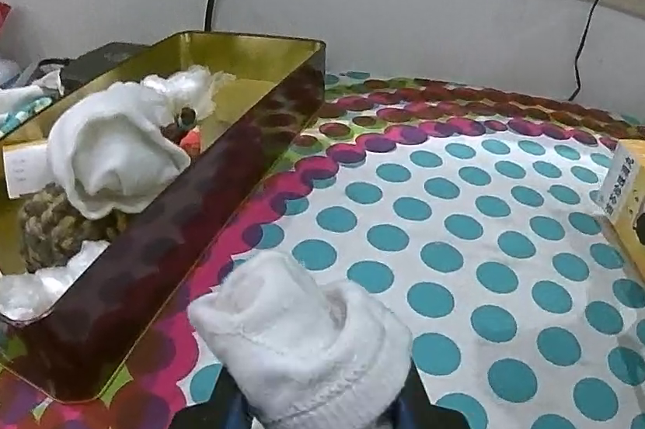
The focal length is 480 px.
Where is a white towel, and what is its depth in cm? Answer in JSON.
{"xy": [315, 356], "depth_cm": 9.3}
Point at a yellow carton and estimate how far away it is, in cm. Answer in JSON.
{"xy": [643, 181], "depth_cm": 23.1}
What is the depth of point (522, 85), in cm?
45.8
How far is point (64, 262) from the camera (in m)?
0.207
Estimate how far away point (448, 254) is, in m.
0.266
